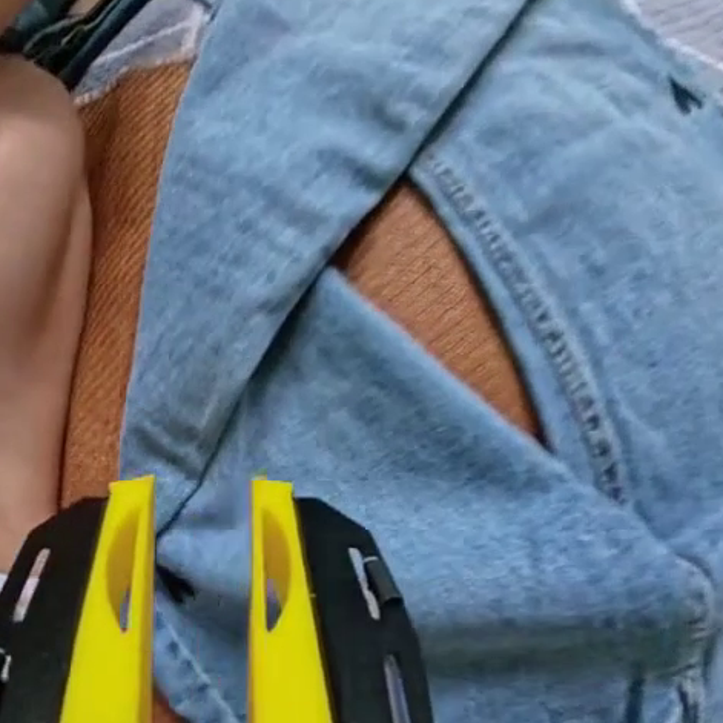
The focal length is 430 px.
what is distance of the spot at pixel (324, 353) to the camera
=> 24.8 centimeters from the camera.
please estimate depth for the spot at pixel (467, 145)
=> 26.3 centimeters or so.
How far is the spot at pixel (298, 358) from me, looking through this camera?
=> I'd estimate 25.2 centimeters.
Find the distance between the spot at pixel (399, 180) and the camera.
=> 26.8 centimeters.
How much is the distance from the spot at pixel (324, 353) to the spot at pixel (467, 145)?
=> ~15.9 centimeters
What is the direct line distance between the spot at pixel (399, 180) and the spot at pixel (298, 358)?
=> Roughly 12.6 centimeters.
